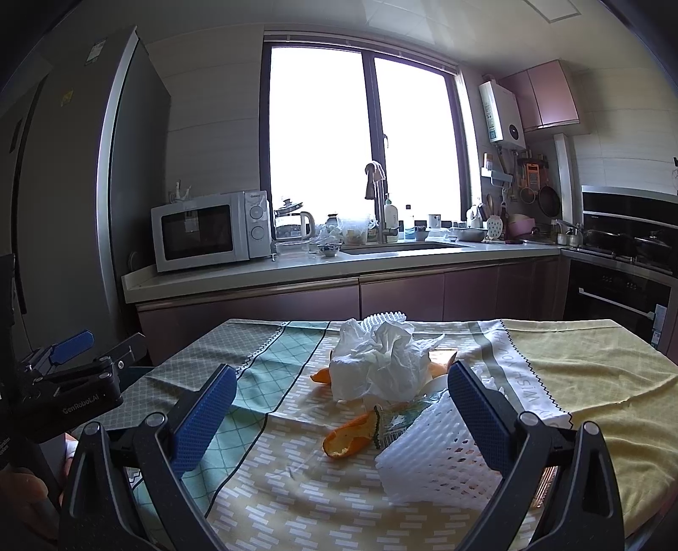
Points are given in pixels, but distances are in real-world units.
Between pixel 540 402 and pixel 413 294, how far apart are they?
0.67m

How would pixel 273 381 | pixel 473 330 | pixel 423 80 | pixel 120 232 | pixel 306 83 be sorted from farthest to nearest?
pixel 423 80 → pixel 306 83 → pixel 120 232 → pixel 473 330 → pixel 273 381

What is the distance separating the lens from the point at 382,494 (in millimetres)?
164

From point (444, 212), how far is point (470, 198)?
0.901 ft

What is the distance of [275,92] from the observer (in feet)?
3.88

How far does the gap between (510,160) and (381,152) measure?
45.32 inches

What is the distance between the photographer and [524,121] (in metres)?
1.40

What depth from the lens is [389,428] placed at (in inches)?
7.93

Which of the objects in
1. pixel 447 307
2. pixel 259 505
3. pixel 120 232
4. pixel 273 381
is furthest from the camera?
pixel 447 307

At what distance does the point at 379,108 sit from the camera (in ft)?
4.47

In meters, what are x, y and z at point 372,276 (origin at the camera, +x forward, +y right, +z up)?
(0.830, 0.104, 0.054)

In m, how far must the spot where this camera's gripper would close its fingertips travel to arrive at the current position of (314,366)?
0.26

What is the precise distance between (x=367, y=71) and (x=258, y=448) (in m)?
1.97

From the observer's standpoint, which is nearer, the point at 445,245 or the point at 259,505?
the point at 259,505

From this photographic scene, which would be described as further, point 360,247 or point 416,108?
point 416,108

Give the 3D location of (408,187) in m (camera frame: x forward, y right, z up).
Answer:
(1.582, 0.453, 0.698)

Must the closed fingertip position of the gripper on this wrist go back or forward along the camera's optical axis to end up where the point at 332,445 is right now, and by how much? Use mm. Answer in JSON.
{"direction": "forward", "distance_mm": 81}

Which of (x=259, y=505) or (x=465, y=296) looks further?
(x=465, y=296)

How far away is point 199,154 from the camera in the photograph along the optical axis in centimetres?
103.6

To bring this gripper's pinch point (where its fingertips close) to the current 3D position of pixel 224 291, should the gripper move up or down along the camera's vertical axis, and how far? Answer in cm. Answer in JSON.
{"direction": "up", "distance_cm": 4.1}

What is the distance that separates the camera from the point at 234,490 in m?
0.16

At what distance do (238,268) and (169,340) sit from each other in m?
0.33

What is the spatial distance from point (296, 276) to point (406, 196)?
1153mm

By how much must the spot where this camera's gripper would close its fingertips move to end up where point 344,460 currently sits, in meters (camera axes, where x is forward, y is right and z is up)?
(0.073, 0.003, -0.116)

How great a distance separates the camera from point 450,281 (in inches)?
36.60

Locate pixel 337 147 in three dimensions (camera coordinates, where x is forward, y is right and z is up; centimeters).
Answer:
(137.6, -1.6, 86.7)

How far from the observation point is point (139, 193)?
28.56 inches
